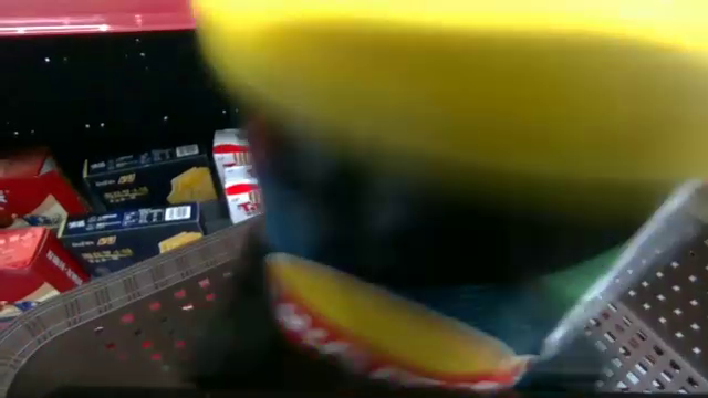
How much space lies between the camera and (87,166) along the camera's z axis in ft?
1.633

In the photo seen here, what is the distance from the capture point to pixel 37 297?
42.8 cm

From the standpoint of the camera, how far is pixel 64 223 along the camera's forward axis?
0.437 m

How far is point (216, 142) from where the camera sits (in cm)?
50.8

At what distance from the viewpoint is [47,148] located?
0.490m

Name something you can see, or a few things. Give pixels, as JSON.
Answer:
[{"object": "jar", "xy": [444, 100]}]

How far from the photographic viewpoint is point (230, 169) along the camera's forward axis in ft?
1.627

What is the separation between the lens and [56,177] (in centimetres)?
47.7
